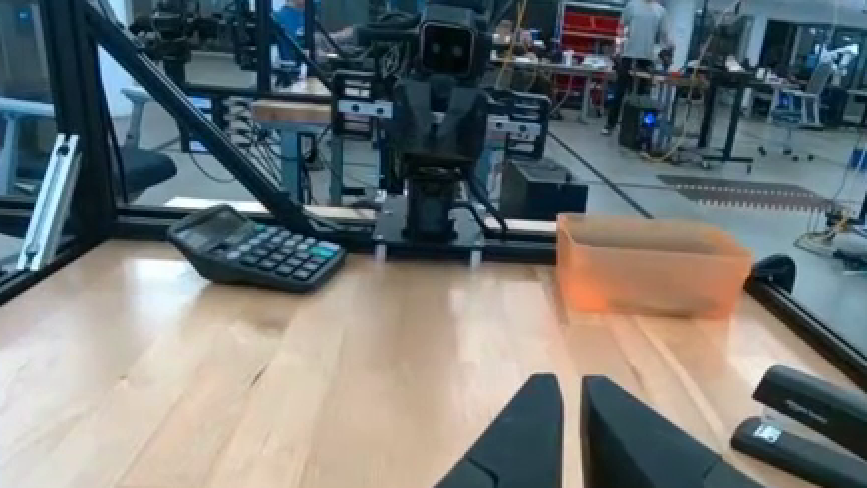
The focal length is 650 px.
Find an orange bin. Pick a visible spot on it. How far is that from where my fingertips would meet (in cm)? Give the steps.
Where the fingertips would meet: pixel (572, 410), depth ≈ 10.9 cm
Orange bin: pixel (638, 265), depth ≈ 64.5 cm
Forward = object depth − fingertip depth = 64.5 − 10.9 = 53.6 cm
Right of the fingertips ≈ 11.7 cm
Down from the fingertips ≈ -5.3 cm
Straight-line distance = √(forward² + right² + down²) = √(53.6² + 11.7² + (-5.3)²) = 55.1 cm
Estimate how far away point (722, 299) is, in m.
0.663
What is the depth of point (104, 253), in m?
0.653
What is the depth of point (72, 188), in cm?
64.2
